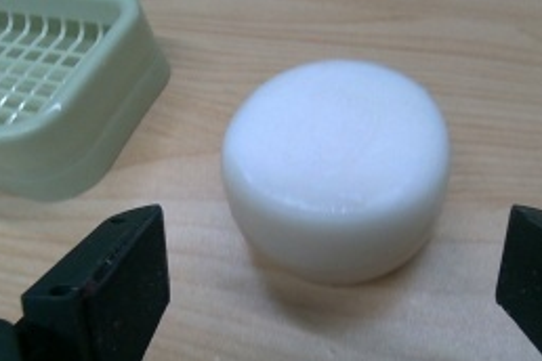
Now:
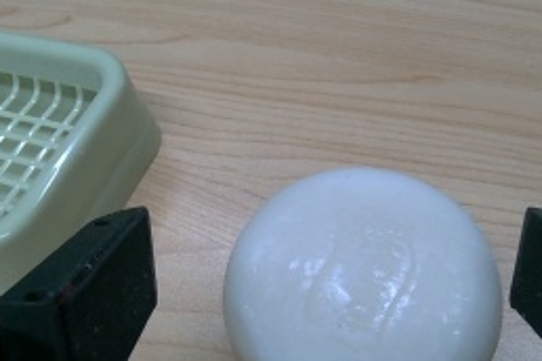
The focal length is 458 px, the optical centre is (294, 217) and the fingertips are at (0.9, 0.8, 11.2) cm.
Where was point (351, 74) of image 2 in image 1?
[338, 16]
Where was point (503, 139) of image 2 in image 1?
[469, 62]
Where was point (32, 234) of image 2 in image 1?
[58, 127]
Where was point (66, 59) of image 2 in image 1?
out of view
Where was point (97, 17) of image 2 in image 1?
out of view
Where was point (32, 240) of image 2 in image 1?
[61, 131]
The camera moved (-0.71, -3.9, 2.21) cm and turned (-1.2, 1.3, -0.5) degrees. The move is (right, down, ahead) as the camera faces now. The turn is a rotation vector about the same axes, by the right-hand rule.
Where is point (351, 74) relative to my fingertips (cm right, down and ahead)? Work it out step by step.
In image 1: (338, 16)
Lens distortion: small
With the camera's turn undone = (338, 16) rotated by (1.2, -1.3, 0.5) degrees = (330, 5)
Parallax in y = 5 - 74 = -69 px
Pixels from centre = 5 - 217 = -212 px
Depth = (focal length * move down - pixels from centre * move ahead) / parallax = (458 * (-3.9) - (-212) * 2.21) / (-69) = (-1786.2 - (-468.52)) / (-69) = -1317.68 / (-69) = 19.1 cm
Right of the camera = (x - centre x) * depth / focal length = (351 - 294) * 19.1 / 458 = 2.4 cm
Down from the camera = (y - centre y) * depth / focal length = (74 - 217) * 19.1 / 458 = -6.0 cm
Offset = (right, down, depth) - fingertips = (2.4, -6.0, 19.1) - (0.9, 0.8, 11.2) = (1.5, -6.8, 7.9) cm
Between the fingers? no
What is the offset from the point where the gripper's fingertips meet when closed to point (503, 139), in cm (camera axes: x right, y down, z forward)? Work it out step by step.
In image 1: (469, 62)
Lens distortion: small
With the camera's turn undone = (469, 62) rotated by (1.2, -1.3, 0.5) degrees = (460, 54)
Parallax in y = 54 - 139 = -85 px
Pixels from centre = 54 - 217 = -163 px
Depth = (focal length * move down - pixels from centre * move ahead) / parallax = (458 * (-3.9) - (-163) * 2.21) / (-85) = (-1786.2 - (-360.23)) / (-85) = -1425.97 / (-85) = 16.8 cm
Right of the camera = (x - centre x) * depth / focal length = (503 - 294) * 16.8 / 458 = 7.7 cm
Down from the camera = (y - centre y) * depth / focal length = (139 - 217) * 16.8 / 458 = -2.9 cm
Offset = (right, down, depth) - fingertips = (7.7, -2.9, 16.8) - (0.9, 0.8, 11.2) = (6.8, -3.7, 5.6) cm
Between the fingers? no
